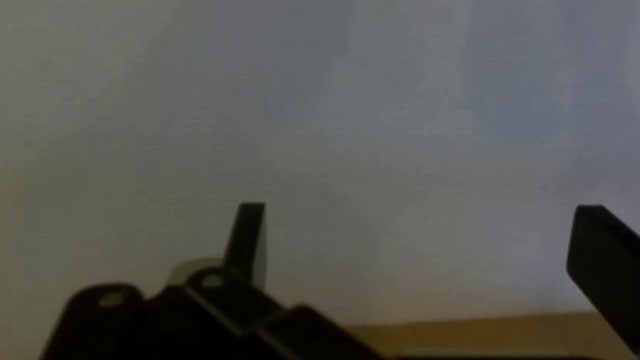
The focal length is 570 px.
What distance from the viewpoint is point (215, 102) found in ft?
1.44

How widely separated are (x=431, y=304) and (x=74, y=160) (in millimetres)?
326

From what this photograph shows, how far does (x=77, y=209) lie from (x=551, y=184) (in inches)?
15.75

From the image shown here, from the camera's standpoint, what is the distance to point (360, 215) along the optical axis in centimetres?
48.5

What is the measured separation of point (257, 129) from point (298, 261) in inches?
4.68

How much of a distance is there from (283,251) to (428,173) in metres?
0.14

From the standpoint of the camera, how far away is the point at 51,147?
42.6 cm

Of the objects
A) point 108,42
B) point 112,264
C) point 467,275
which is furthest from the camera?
point 467,275

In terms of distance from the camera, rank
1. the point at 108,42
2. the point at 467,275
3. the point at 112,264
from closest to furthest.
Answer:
the point at 108,42 < the point at 112,264 < the point at 467,275

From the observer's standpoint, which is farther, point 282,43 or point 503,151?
point 503,151

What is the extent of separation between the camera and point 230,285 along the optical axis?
0.11 metres

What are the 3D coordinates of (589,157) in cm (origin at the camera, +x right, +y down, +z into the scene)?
(24.0, -2.0, 50.9)

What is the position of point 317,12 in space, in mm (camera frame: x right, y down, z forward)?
(-2, -130, 435)

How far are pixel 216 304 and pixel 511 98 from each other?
0.43 meters

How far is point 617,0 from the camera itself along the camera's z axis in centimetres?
47.6

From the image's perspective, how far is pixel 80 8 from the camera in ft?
1.32

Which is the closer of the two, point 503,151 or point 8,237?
point 8,237

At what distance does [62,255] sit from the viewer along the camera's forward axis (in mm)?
449

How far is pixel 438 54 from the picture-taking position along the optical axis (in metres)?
0.46

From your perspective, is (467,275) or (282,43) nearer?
(282,43)

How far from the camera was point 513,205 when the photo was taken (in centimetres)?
50.8

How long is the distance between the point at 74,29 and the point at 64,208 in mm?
137

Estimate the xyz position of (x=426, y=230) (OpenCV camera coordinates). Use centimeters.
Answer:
(9.2, 4.3, 50.0)
